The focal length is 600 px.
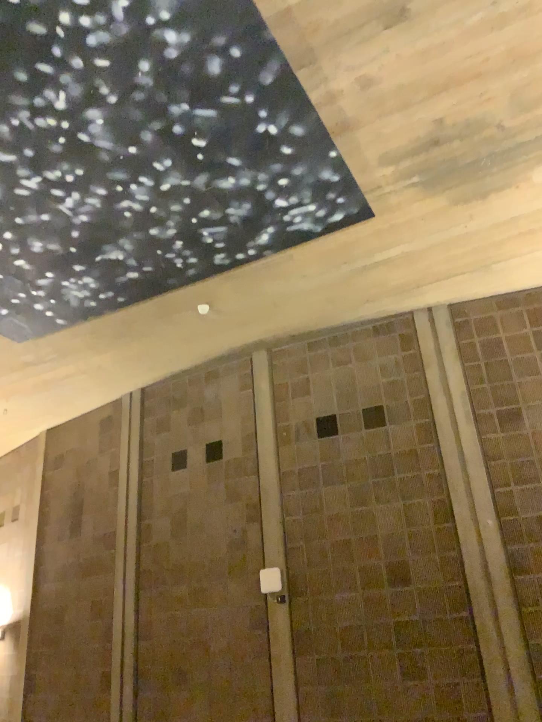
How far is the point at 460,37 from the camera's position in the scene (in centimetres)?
348

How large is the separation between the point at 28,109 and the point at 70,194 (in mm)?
746

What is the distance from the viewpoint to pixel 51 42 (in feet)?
10.7

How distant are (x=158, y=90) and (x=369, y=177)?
169 cm

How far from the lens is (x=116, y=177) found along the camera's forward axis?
4207mm

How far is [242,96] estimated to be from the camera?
144 inches

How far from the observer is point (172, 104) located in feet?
12.1

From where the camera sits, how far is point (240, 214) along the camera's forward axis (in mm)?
4746

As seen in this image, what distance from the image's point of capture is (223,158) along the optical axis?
4.11 meters

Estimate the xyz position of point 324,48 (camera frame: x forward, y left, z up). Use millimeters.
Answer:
(3486, -317, 1764)

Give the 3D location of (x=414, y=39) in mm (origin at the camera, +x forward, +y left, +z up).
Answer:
(3469, -834, 1804)

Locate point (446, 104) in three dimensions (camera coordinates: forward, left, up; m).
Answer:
(3.90, -1.14, 1.61)

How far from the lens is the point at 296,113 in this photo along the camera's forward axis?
3.83m

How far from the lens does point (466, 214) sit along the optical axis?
4.93m
